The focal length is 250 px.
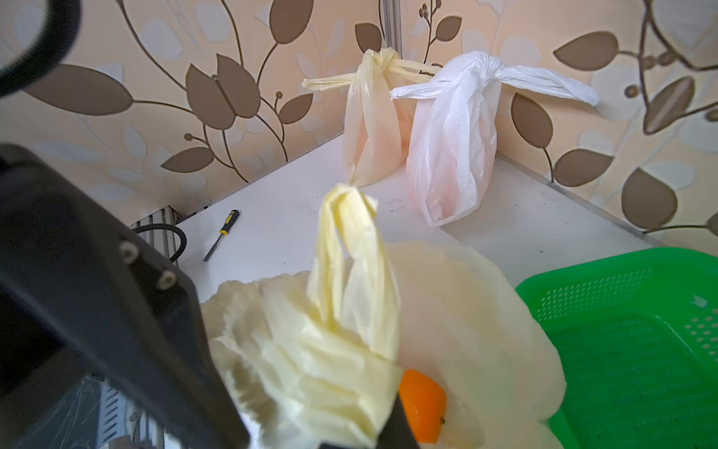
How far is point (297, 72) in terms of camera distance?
0.65 metres

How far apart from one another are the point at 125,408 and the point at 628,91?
0.88 m

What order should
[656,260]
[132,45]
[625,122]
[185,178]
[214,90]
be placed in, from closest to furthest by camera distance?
1. [656,260]
2. [625,122]
3. [132,45]
4. [214,90]
5. [185,178]

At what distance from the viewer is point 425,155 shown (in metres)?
0.42

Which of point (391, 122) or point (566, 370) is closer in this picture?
point (566, 370)

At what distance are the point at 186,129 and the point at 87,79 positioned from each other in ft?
0.54

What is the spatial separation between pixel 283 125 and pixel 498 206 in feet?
1.90

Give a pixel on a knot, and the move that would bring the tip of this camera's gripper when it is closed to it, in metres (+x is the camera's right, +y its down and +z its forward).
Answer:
[379, 64], offset (0.026, -0.319, 0.371)

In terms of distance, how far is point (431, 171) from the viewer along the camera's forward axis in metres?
0.42

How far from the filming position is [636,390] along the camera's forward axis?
298 mm

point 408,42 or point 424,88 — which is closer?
point 424,88

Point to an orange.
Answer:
(421,404)

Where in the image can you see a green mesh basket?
[629,341]

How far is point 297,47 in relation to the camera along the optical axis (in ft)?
2.01

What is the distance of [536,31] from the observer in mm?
429

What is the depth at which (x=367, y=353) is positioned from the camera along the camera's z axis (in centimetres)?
7.2

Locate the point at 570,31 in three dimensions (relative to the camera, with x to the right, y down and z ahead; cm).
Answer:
(32.1, -27.4, 39.1)

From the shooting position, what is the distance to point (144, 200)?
0.64 metres

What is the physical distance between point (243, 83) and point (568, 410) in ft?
2.62

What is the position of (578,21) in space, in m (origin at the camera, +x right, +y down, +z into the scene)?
(0.321, -0.279, 0.377)
